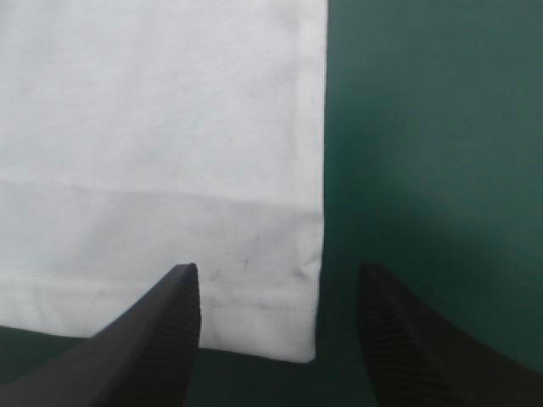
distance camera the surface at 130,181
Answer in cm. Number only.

15.0

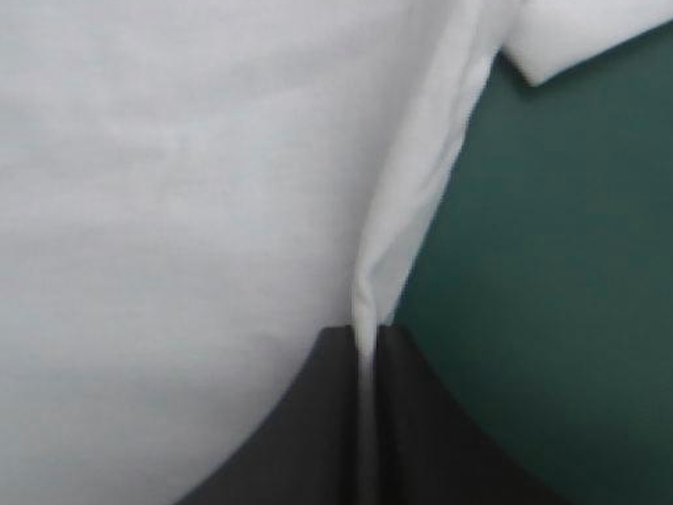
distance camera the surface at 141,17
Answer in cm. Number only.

13.8

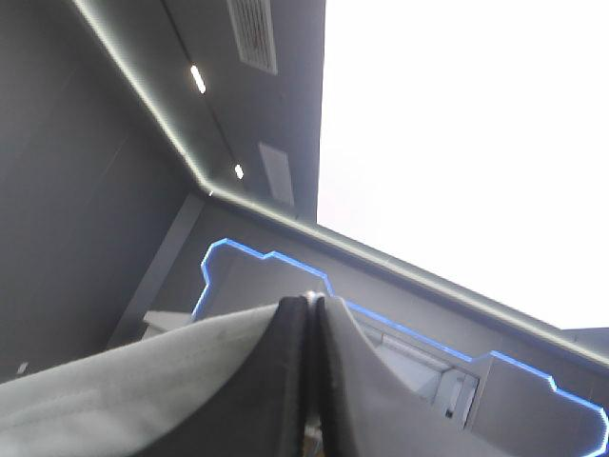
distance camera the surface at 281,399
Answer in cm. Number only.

7.4

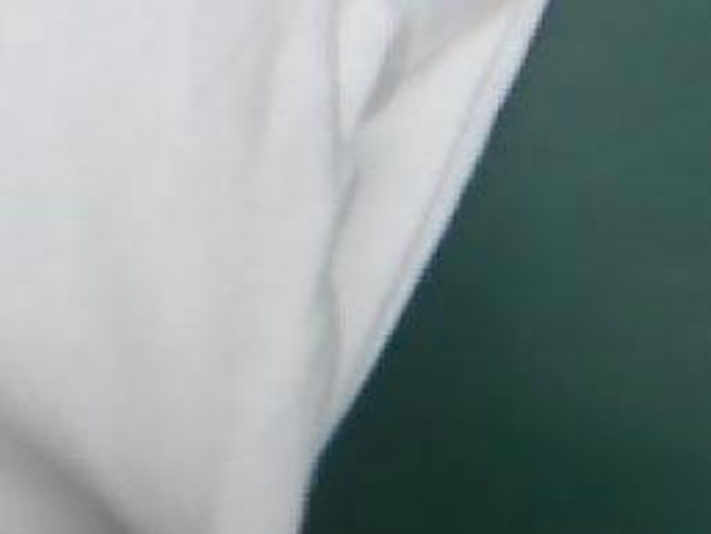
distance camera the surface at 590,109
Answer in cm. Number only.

19.6

